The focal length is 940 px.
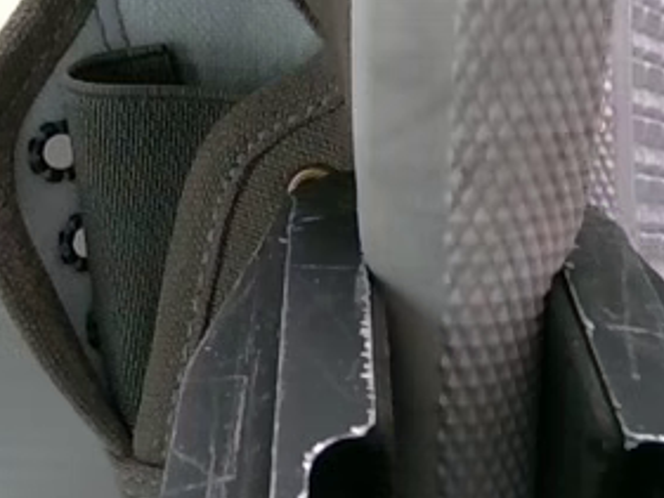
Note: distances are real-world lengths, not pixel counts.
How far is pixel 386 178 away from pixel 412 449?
0.022m

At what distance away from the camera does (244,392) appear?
62 mm

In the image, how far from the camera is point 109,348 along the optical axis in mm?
141

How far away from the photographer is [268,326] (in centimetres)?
6.6

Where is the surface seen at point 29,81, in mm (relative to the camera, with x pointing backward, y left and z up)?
(-130, 42, 23)

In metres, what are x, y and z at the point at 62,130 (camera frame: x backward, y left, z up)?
(-0.131, 0.038, 0.017)

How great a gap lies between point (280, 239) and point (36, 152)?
2.79 inches

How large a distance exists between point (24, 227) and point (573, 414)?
9.4cm

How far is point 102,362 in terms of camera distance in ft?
0.472

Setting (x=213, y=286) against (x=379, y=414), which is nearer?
(x=379, y=414)

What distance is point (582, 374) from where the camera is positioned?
0.063 meters

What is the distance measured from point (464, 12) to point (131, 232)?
79 millimetres

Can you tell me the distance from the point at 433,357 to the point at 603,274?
1.5 centimetres

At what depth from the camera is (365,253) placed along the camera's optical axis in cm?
6.9

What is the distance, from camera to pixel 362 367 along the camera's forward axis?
61mm

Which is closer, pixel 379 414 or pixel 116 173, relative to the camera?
pixel 379 414

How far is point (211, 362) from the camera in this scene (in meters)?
0.065

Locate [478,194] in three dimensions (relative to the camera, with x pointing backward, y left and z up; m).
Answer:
(-0.064, -0.010, 0.004)

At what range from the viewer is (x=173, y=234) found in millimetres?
125

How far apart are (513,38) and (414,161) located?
1.1cm
